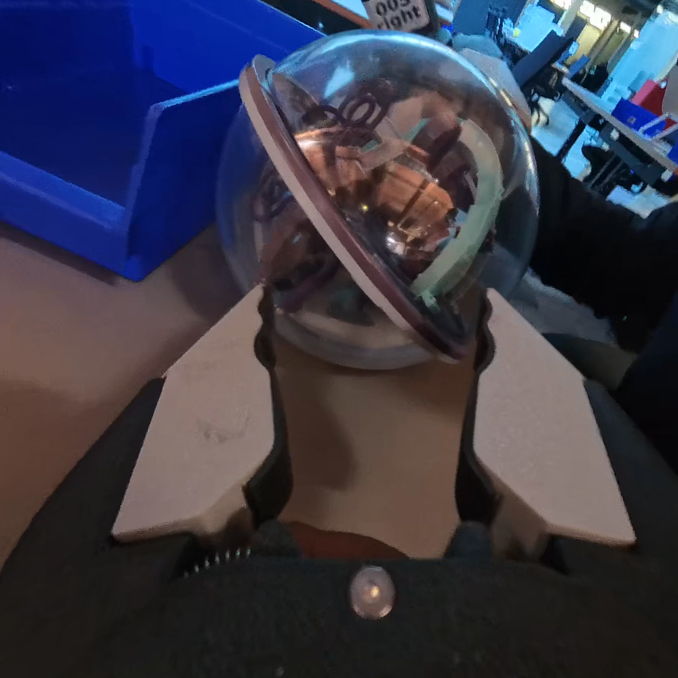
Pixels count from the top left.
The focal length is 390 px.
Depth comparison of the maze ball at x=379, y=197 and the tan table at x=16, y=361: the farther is the tan table.
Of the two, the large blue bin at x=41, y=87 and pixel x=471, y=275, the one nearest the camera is pixel x=471, y=275.
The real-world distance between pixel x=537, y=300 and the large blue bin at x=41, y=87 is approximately 207 cm.
